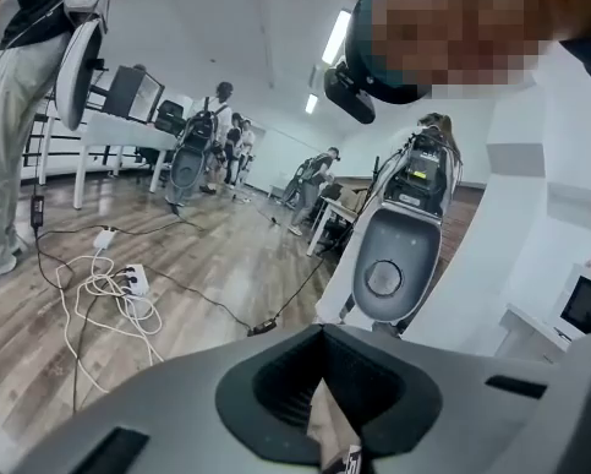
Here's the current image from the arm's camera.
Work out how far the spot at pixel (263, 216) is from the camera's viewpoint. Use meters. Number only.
3.33

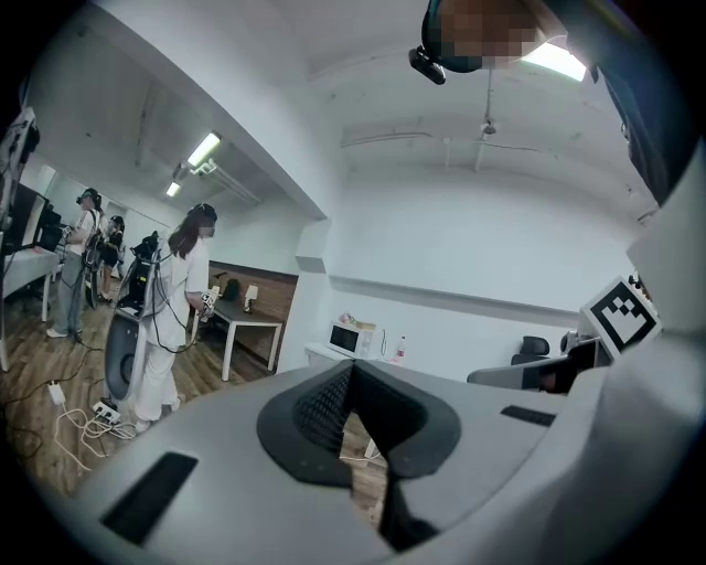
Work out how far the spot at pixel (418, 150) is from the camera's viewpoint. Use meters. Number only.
1.68

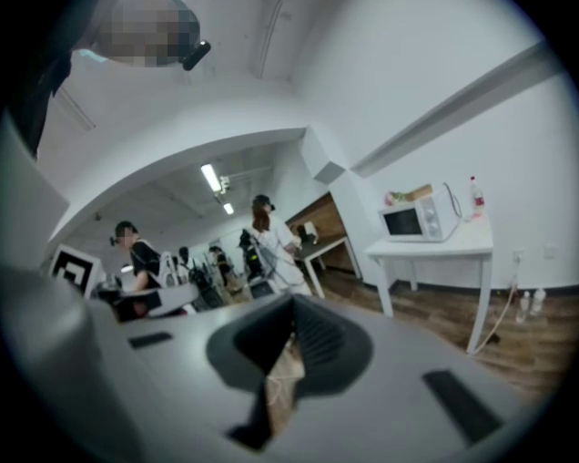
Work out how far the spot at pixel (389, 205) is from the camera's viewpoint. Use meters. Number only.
0.79

